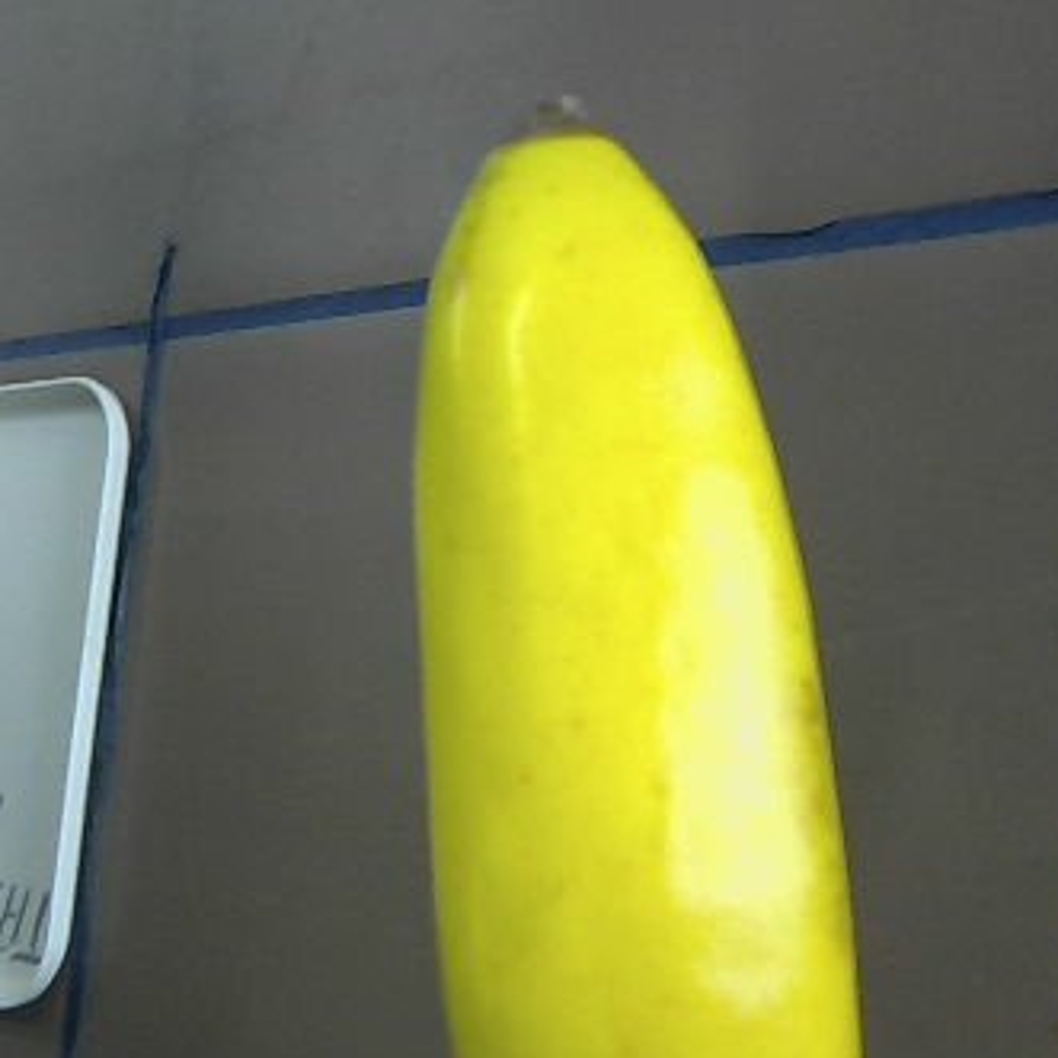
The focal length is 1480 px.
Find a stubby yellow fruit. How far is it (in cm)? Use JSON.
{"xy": [647, 957], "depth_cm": 11.6}
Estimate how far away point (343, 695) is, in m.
0.533
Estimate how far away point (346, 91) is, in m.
0.579
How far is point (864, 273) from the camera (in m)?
0.430
